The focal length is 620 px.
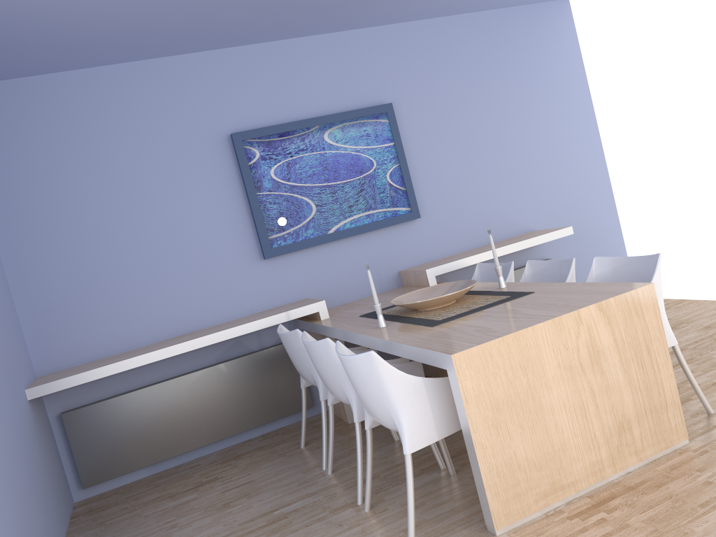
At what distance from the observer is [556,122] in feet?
17.4

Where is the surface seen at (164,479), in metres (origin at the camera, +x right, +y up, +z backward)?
(-1.24, -1.35, -3.98)

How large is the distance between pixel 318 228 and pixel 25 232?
6.24 ft

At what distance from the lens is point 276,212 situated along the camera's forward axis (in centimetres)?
439

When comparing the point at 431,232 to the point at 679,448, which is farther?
the point at 431,232

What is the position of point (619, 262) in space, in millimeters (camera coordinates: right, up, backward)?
(1337, 30, -3165)

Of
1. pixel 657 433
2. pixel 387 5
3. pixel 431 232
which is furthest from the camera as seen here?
pixel 431 232

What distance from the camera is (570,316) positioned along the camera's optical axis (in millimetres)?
2479

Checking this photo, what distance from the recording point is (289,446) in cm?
399

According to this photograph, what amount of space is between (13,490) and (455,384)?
1.98 m

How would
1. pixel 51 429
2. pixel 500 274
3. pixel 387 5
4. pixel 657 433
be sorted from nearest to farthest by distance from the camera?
pixel 657 433 → pixel 500 274 → pixel 51 429 → pixel 387 5

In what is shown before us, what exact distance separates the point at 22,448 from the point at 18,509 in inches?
17.4

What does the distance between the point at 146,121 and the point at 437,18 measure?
2407 mm

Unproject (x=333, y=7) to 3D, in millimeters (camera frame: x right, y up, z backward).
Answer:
(-160, 1730, -4109)

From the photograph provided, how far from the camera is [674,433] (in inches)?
104

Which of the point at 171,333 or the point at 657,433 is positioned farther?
the point at 171,333

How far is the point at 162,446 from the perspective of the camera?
4085mm

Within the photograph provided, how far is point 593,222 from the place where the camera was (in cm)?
542

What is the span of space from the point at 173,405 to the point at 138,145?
5.74ft

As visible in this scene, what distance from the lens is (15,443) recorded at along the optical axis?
295cm

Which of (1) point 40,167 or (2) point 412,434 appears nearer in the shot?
(2) point 412,434

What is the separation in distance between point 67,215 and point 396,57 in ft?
8.71

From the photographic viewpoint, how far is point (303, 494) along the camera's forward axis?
318cm
